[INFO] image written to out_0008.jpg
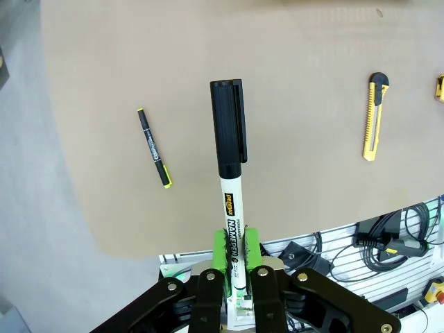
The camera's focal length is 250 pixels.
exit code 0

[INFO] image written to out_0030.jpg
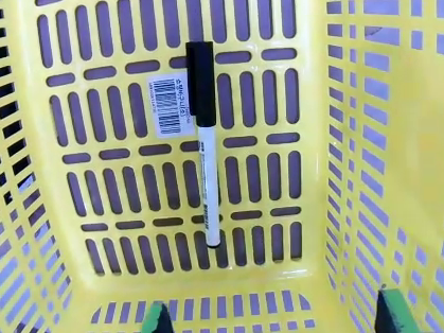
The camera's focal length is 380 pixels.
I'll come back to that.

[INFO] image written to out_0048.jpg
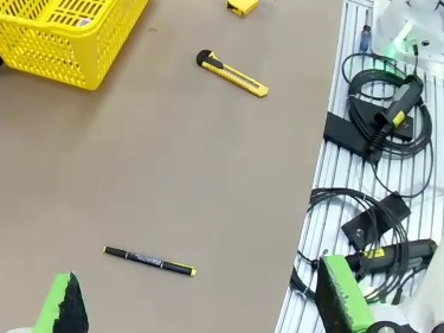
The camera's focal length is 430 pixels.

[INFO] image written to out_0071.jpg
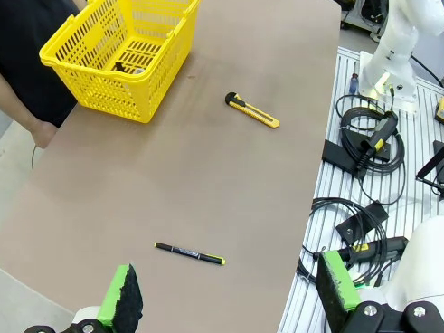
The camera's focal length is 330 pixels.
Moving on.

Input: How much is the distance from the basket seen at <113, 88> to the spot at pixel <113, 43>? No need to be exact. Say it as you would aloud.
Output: eleven inches
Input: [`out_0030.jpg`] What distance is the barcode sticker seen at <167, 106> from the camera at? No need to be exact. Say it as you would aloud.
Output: nine inches
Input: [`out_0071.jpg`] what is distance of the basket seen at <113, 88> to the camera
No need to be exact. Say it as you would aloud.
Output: twenty-four inches
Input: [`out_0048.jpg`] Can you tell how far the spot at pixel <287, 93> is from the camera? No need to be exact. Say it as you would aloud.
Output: thirty inches
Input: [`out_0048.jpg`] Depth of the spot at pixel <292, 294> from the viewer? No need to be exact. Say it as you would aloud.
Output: twenty-nine inches
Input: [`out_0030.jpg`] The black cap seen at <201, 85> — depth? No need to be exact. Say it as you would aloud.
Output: nine inches
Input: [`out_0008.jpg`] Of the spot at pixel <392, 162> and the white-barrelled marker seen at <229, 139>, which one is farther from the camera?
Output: the spot at pixel <392, 162>
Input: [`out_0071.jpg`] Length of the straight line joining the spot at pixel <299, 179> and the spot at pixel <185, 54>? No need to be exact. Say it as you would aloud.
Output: sixteen inches
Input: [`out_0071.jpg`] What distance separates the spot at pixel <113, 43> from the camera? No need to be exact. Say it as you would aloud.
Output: thirty-two inches
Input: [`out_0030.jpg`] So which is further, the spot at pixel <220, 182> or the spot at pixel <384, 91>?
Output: the spot at pixel <220, 182>
